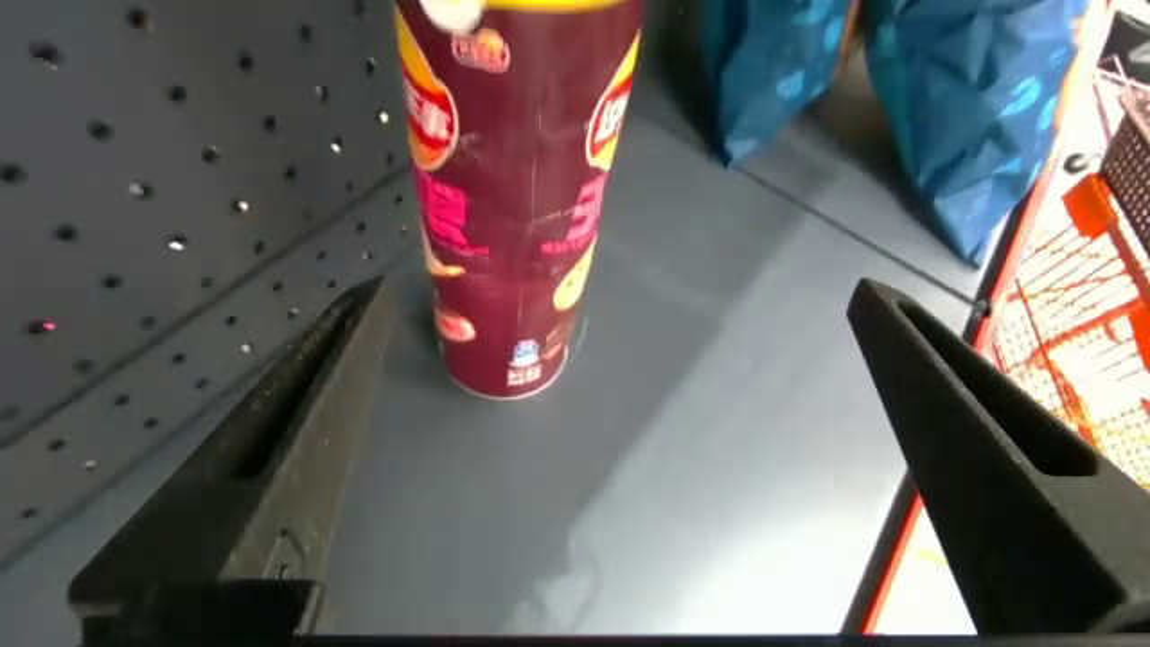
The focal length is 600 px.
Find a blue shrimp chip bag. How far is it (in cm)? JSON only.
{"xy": [773, 38], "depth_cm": 38.7}
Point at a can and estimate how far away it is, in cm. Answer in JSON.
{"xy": [516, 63], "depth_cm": 14.6}
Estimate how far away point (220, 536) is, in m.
0.07
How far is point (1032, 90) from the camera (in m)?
0.34
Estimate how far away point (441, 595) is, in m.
0.22
